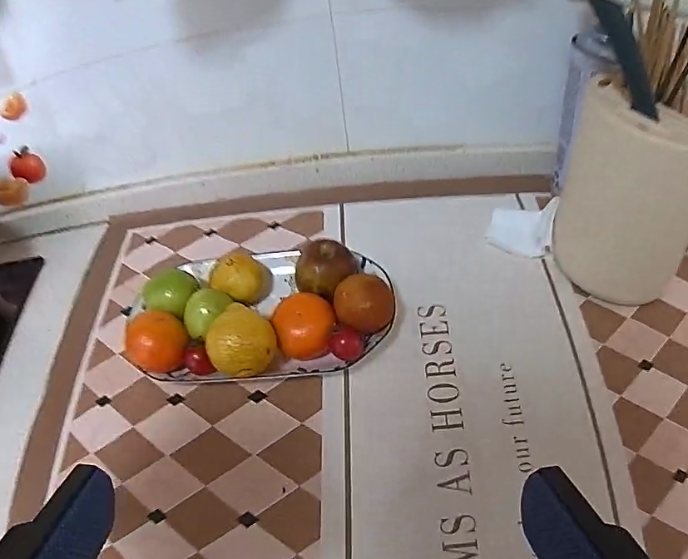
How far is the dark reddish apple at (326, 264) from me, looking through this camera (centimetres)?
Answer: approximately 49.8 centimetres
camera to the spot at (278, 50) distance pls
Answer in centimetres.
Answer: approximately 54.7 centimetres
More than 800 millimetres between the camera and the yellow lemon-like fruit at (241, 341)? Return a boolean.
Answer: false
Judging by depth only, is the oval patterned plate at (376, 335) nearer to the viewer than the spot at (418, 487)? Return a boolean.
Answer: false
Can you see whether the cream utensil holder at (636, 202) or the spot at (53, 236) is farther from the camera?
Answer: the spot at (53, 236)
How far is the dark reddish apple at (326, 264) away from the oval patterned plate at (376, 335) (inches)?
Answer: approximately 3.3 inches
